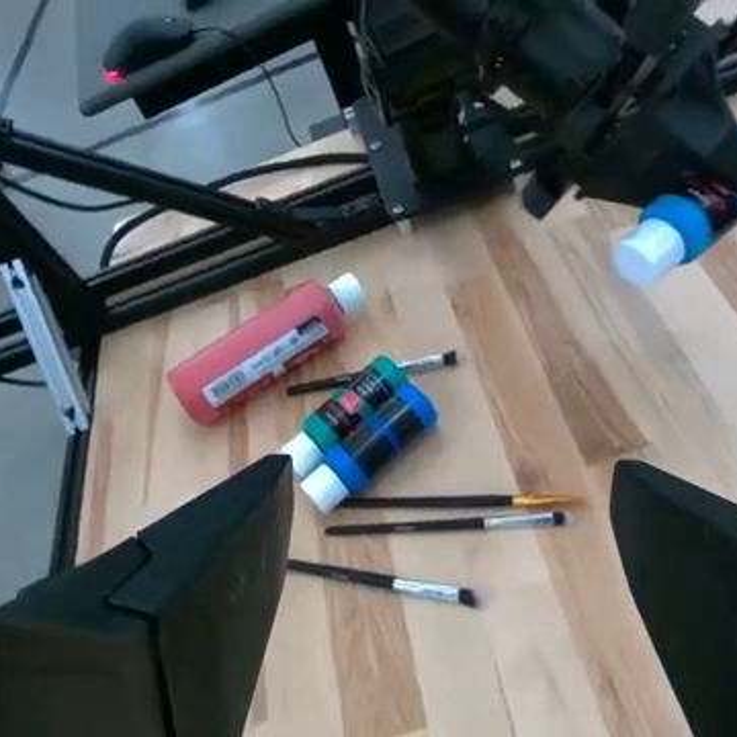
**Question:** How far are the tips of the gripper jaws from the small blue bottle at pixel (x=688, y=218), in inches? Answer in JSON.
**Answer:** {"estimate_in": 10.0}

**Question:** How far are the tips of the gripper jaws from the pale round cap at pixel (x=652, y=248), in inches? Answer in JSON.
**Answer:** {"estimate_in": 9.3}

